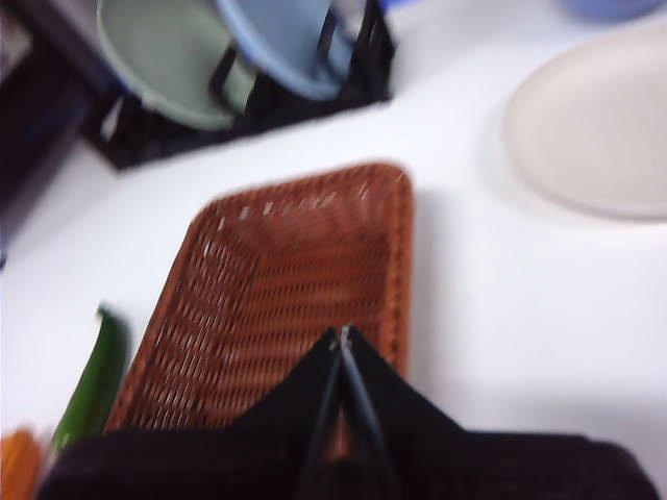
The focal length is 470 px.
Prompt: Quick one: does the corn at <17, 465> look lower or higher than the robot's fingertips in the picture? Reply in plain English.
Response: The corn at <17, 465> is lower in the picture.

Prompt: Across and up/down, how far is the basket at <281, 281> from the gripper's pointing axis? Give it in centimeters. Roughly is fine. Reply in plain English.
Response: Aligning the claw with the basket at <281, 281> in gripper coordinates takes 5 centimeters left and 9 centimeters down.

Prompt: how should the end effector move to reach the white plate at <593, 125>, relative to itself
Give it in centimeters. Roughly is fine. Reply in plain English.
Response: The hand-frame displacement from the fingertips to the white plate at <593, 125> is 20 centimeters right, 3 centimeters up and 27 centimeters forward.

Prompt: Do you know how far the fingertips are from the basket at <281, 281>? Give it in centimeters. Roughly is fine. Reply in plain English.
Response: Distance from the fingertips to the basket at <281, 281>: 26 centimeters.

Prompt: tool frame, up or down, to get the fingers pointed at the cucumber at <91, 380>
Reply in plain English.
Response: In gripper coordinates, pointing straight at the cucumber at <91, 380> requires the gripper to move down.

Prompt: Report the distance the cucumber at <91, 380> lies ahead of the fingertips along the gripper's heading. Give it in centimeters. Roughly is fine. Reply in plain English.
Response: To be level with the cucumber at <91, 380>, the gripper must still advance 19 centimeters.

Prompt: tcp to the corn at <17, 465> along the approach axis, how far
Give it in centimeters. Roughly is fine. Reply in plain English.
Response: Along where the gripper points, the separation between its tips and the corn at <17, 465> is 15 centimeters.

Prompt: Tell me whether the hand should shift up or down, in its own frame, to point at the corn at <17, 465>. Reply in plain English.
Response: To aim directly at the corn at <17, 465>, the end effector must shift, in its own frame, down.

